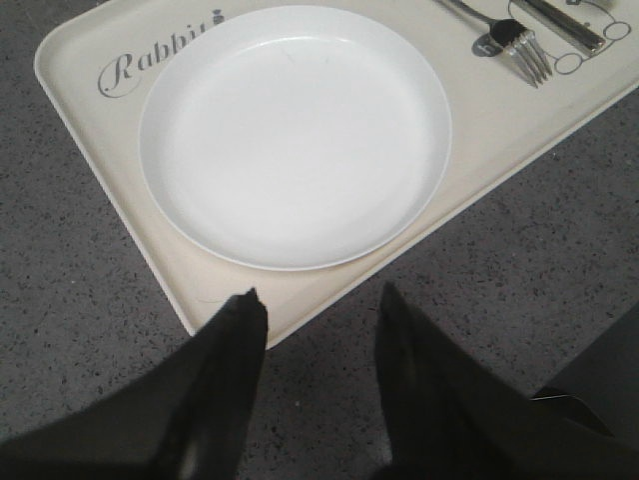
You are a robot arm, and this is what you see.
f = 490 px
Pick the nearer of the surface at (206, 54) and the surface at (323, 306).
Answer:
surface at (323, 306)
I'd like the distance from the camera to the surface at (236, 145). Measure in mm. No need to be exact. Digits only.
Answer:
307
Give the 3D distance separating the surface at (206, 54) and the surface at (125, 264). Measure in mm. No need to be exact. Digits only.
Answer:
145
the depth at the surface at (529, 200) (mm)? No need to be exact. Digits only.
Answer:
290
